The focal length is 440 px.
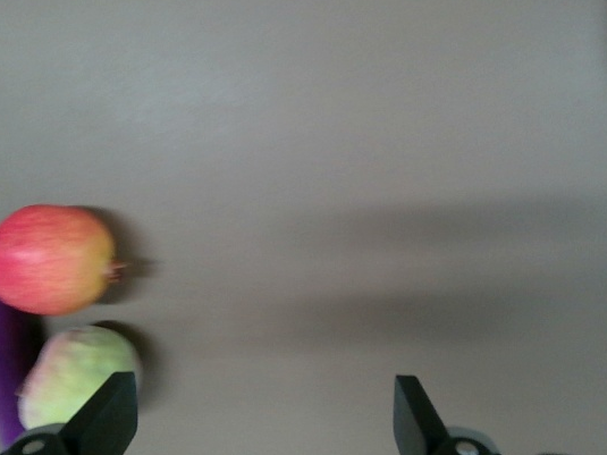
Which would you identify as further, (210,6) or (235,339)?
(235,339)

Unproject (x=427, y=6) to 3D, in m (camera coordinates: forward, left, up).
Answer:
(0.299, -0.085, 0.152)

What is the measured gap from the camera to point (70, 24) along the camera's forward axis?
1.030ft

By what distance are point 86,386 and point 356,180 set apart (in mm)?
234

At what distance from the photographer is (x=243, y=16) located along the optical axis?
307 millimetres

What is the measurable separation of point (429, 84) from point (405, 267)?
13.3cm

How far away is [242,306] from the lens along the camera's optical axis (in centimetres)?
34.4

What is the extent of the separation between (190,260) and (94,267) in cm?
7.0

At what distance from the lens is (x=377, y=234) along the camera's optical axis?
32.8cm

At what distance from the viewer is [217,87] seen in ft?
1.037

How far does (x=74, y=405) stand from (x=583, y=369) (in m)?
0.370

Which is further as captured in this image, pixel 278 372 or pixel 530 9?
pixel 278 372

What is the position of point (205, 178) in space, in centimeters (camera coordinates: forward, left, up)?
(32.8, 7.3, 3.7)

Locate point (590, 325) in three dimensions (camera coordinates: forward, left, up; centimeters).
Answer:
(33.0, -21.6, -7.3)

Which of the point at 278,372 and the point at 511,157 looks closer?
the point at 511,157

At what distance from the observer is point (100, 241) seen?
0.996 ft

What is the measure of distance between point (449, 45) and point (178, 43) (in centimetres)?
19.1

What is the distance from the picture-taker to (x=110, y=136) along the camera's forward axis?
1.071ft

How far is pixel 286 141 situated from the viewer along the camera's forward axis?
0.320 metres

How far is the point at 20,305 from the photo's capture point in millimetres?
287

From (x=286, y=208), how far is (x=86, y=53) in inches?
7.29
